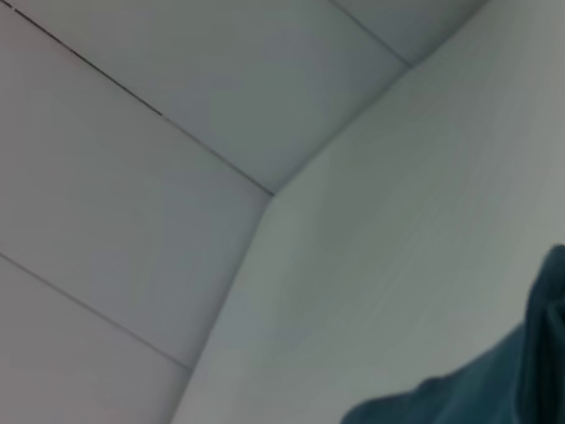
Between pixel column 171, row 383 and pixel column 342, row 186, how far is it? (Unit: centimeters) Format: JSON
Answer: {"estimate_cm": 38.2}
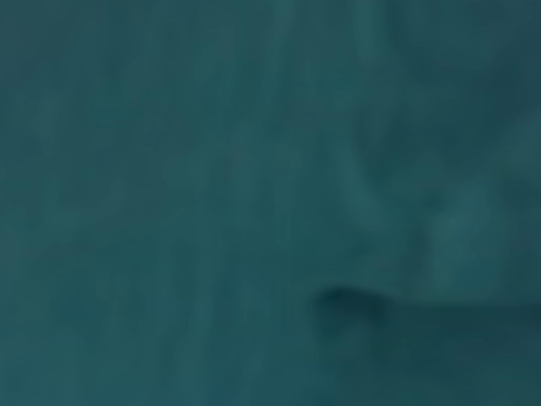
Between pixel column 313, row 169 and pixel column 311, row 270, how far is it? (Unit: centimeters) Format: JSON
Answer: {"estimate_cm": 3.6}
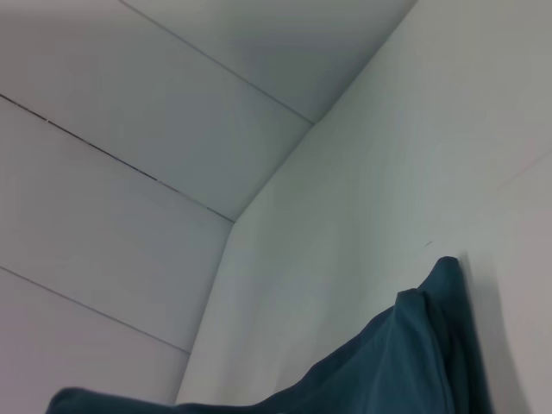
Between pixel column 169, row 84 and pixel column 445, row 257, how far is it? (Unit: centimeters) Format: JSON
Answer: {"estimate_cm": 80.9}
